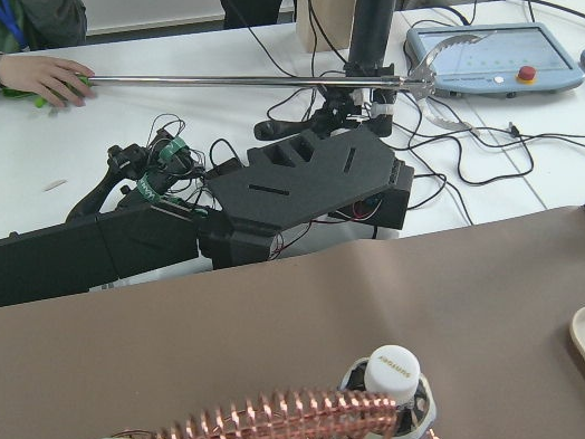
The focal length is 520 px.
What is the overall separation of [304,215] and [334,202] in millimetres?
45

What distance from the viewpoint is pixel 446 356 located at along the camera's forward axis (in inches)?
25.50

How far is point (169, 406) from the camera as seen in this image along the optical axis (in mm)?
586

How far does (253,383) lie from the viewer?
610 mm

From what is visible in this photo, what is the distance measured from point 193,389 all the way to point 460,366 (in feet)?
1.053

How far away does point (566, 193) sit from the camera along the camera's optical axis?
0.899 metres

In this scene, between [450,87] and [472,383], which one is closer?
[472,383]

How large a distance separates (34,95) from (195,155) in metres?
0.389

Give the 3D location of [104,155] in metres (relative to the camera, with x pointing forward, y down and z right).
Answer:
(0.967, -0.120, -0.355)

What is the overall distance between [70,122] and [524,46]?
3.140 ft

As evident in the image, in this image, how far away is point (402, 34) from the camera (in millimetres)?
1173

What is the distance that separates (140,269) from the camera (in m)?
0.730

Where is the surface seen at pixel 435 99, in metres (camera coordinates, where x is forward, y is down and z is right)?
(1.055, -0.241, 0.288)

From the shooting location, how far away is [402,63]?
109.9 cm

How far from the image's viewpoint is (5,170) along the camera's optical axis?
939 mm

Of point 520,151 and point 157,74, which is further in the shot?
point 157,74

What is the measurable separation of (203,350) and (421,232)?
39.7 centimetres

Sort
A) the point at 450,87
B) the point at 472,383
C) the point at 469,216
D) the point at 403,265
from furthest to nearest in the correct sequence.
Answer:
the point at 450,87, the point at 469,216, the point at 403,265, the point at 472,383

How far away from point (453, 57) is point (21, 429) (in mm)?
995

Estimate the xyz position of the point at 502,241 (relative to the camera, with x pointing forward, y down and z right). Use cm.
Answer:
(77.6, 3.3, 30.9)

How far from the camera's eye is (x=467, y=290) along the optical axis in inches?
28.05

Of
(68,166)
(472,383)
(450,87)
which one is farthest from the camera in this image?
(450,87)

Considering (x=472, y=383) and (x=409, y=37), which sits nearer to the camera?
(x=472, y=383)
